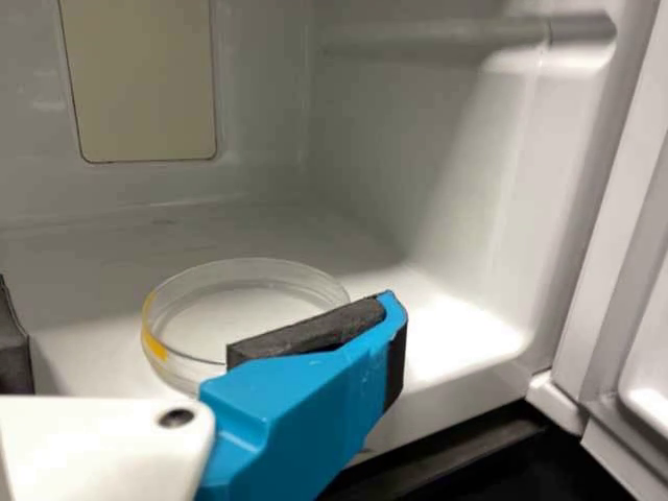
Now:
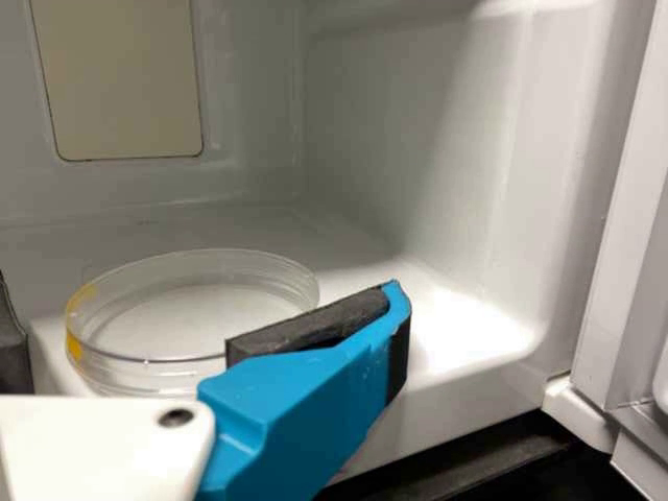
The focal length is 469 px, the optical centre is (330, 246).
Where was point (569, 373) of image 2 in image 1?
[550, 368]
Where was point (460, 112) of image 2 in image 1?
[467, 145]
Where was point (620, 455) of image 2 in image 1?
[589, 437]
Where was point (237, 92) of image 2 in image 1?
[250, 99]
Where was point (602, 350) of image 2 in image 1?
[579, 353]
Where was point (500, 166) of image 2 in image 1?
[501, 197]
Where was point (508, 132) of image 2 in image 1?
[510, 169]
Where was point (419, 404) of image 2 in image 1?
[431, 395]
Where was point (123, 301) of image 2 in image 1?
[174, 303]
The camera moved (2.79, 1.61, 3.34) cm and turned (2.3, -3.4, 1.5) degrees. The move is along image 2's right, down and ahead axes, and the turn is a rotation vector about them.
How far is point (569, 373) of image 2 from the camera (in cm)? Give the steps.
Match in image 1: (550, 368)
Lens distortion: small
With the camera's turn undone = (550, 368) rotated by (-2.3, 3.4, -1.5) degrees = (591, 386)
Shift in x = 591 - 569 = 22 px
Pixels from centre = 591 - 330 = 261 px
Depth = (focal length · move right - pixels from centre · move ahead) / shift = (469 · 2.79 - 261 · 3.34) / 22 = (1308.51 - 871.74) / 22 = 436.77 / 22 = 19.9 cm
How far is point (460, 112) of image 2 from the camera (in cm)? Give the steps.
Match in image 1: (467, 145)
Lens distortion: small
With the camera's turn undone = (467, 145) rotated by (-2.3, 3.4, -1.5) degrees = (494, 159)
Shift in y = 159 - 112 = 47 px
Pixels from centre = 159 - 246 = -87 px
Depth = (focal length · move down - pixels from centre · move ahead) / shift = (469 · 1.61 - (-87) · 3.34) / 47 = (755.09 - (-290.58)) / 47 = 1045.67 / 47 = 22.2 cm
